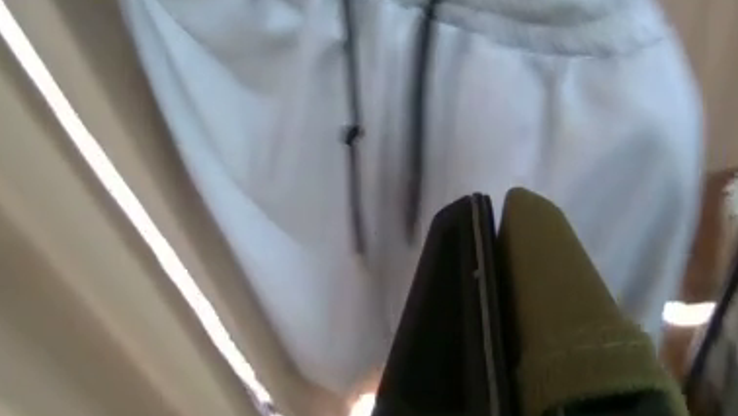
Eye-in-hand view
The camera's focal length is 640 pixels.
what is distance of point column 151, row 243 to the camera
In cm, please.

Somewhere near 64.1 centimeters.

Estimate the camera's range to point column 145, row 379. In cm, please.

About 86.7 centimeters.

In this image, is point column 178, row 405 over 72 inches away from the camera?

no

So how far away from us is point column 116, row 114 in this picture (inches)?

Point column 116, row 114 sits about 20.8 inches away.

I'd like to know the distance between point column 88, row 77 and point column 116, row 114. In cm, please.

It's about 3.5 centimeters.

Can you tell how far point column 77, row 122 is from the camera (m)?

Roughly 0.532 meters.

